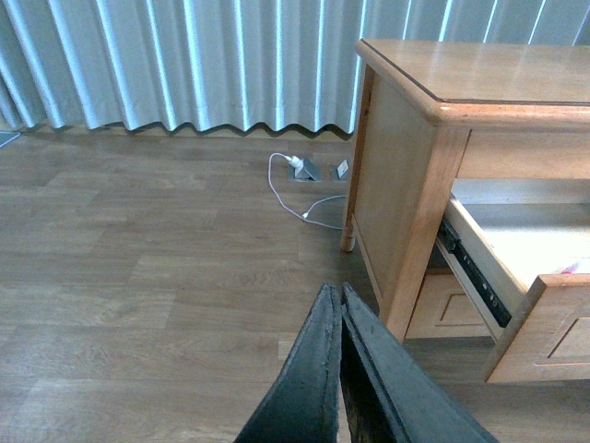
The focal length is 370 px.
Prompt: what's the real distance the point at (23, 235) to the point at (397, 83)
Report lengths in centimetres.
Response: Roughly 104.6 cm.

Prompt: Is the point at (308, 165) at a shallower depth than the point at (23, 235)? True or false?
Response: False.

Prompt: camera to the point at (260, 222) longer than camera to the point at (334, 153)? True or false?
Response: False.

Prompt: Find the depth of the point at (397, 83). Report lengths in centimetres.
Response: Roughly 46.1 cm.

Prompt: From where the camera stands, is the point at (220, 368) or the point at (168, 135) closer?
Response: The point at (220, 368).

